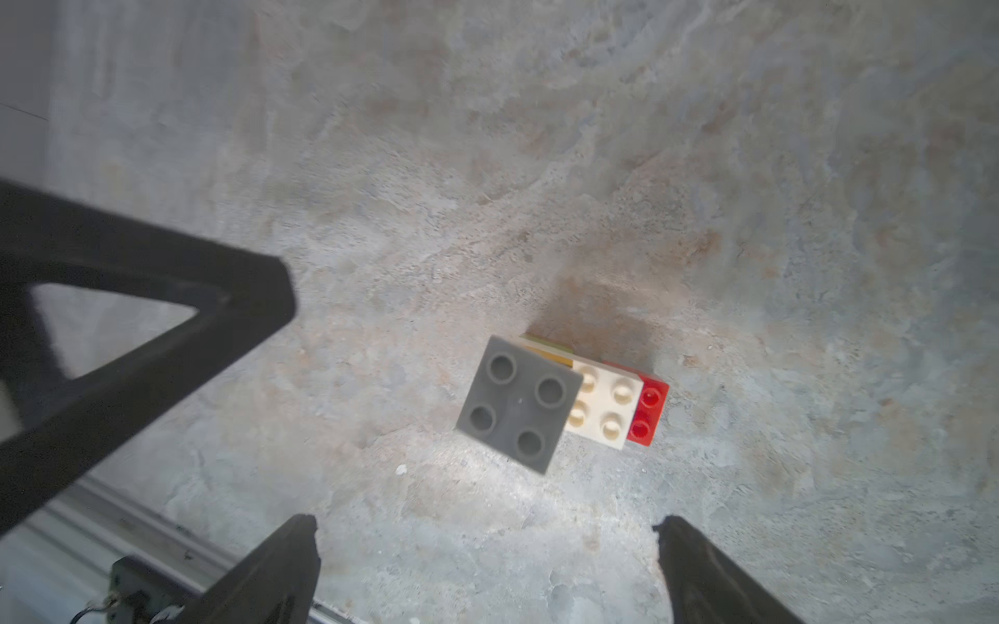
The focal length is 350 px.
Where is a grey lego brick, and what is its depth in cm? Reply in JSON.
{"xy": [522, 393], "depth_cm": 10.9}
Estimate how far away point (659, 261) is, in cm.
20.7
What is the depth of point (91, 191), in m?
0.33
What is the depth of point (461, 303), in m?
0.24
